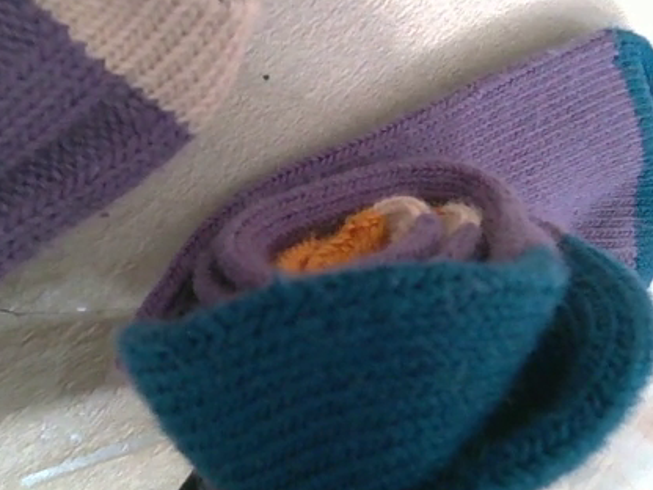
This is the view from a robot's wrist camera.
the spot at pixel (388,467) z-depth: 60 mm.
lens-to-spot at pixel (7,442) distance: 90 mm.
depth reading for the spot at pixel (14,456): 92 mm.
the spot at pixel (536,374) depth estimate: 67 mm.
